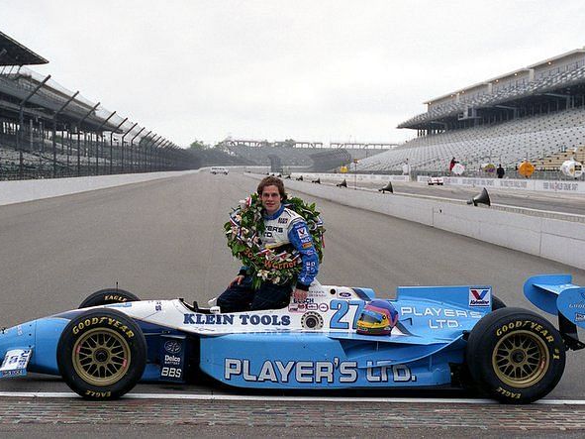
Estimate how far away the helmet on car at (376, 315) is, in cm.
554.3
